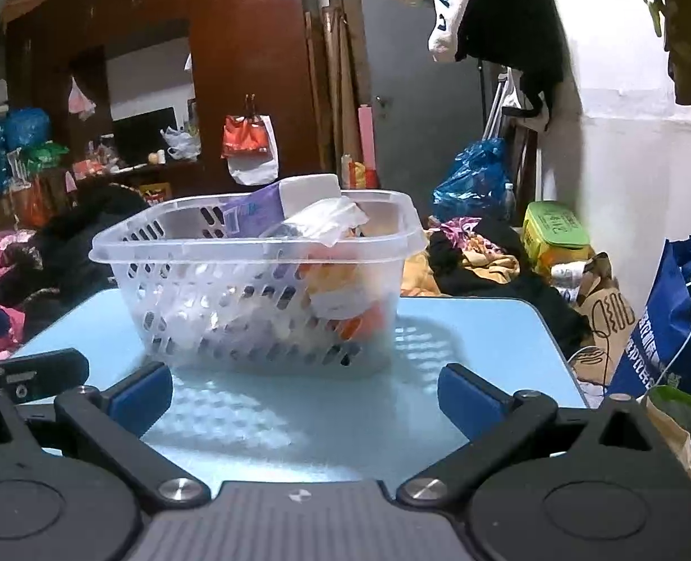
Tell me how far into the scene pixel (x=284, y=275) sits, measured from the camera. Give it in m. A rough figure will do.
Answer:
0.3m
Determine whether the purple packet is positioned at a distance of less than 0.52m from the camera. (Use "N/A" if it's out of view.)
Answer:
yes
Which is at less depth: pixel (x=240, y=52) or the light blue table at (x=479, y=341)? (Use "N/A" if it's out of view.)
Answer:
the light blue table at (x=479, y=341)
